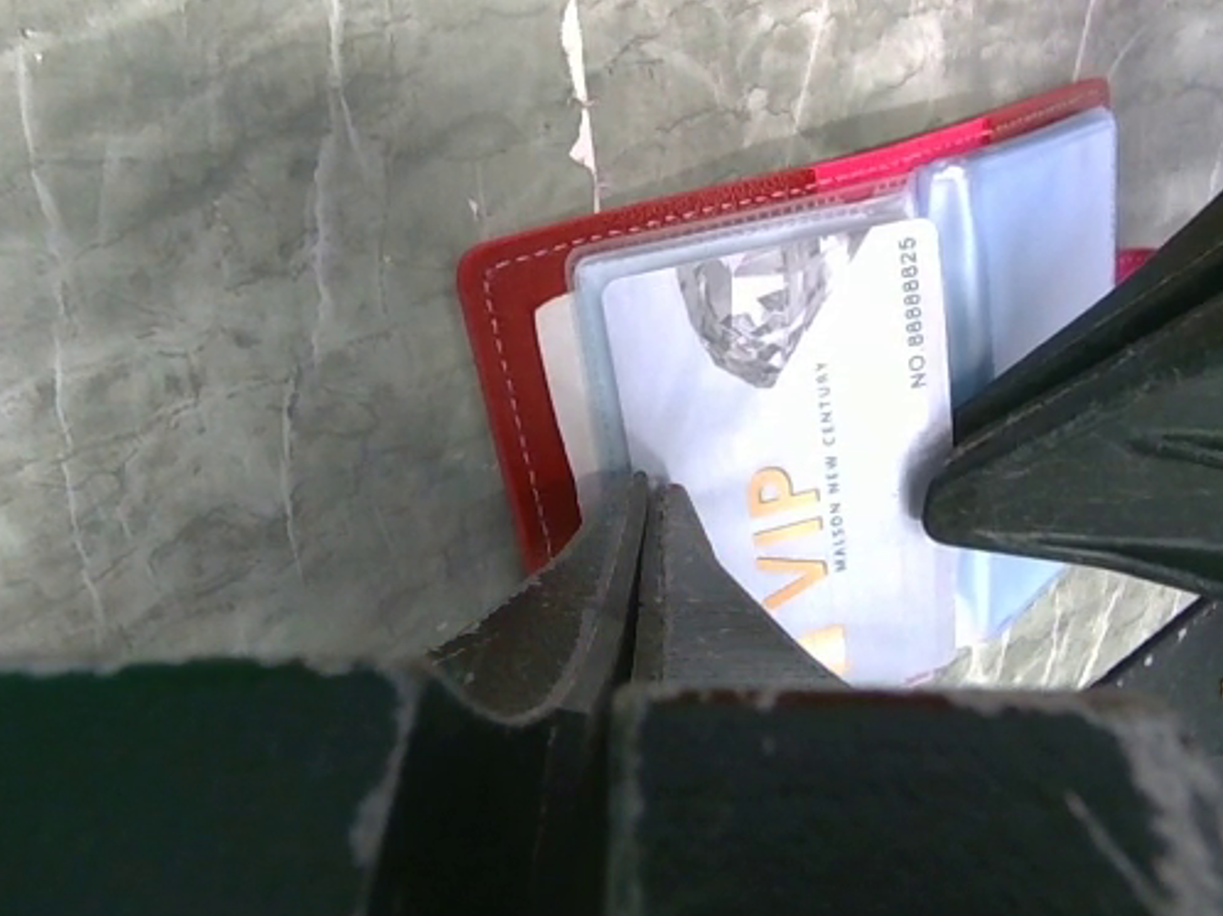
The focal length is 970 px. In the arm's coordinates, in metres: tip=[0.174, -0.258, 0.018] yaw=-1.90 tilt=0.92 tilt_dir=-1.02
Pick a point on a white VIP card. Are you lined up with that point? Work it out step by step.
White VIP card: pixel (806, 445)
Going straight down, the gripper lands at: (618, 489)
Offset right in the image ~ 0.024 m
Offset up in the image ~ 0.007 m
Image right, in the arm's axes = (cos(yaw), sin(yaw)) = (cos(-1.90), sin(-1.90)) = (-0.323, -0.946)
Image up, in the arm's axes = (-sin(yaw), cos(yaw)) = (0.946, -0.323)
Move = offset right * image right + offset up * image up = 0.024 * (-0.323, -0.946) + 0.007 * (0.946, -0.323) = (-0.001, -0.025) m
Goal = tip + move = (0.174, -0.258) + (-0.001, -0.025) = (0.173, -0.283) m
Distance to move = sqrt((-0.001)**2 + (-0.025)**2) = 0.025 m
Lined up (within 0.02 m)? 0.025 >= 0.02, so no
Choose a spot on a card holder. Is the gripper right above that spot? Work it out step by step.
Card holder: pixel (494, 357)
Going straight down, the gripper lands at: (618, 489)
Offset right in the image ~ -0.022 m
Offset up in the image ~ 0.025 m
Image right, in the arm's axes = (cos(yaw), sin(yaw)) = (cos(-1.90), sin(-1.90)) = (-0.323, -0.946)
Image up, in the arm's axes = (-sin(yaw), cos(yaw)) = (0.946, -0.323)
Move = offset right * image right + offset up * image up = -0.022 * (-0.323, -0.946) + 0.025 * (0.946, -0.323) = (0.031, 0.013) m
Goal = tip + move = (0.174, -0.258) + (0.031, 0.013) = (0.205, -0.245) m
Distance to move = sqrt(0.031**2 + 0.013**2) = 0.034 m
Lined up (within 0.02 m)? 0.034 >= 0.02, so no
